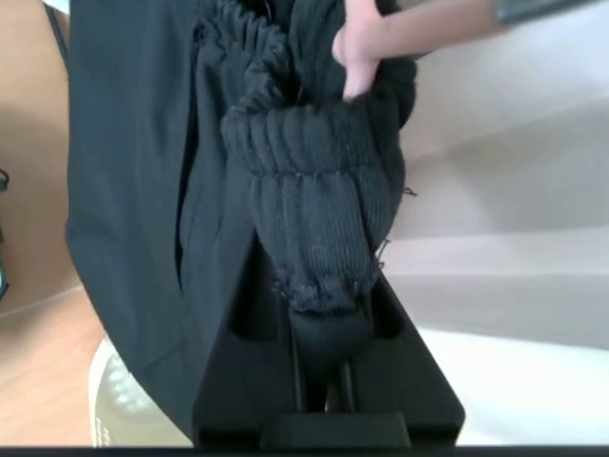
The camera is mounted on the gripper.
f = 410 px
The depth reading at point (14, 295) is 96 cm.
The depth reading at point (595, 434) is 56 cm.
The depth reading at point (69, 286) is 103 cm.
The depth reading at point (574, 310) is 52 cm.
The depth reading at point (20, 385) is 96 cm.
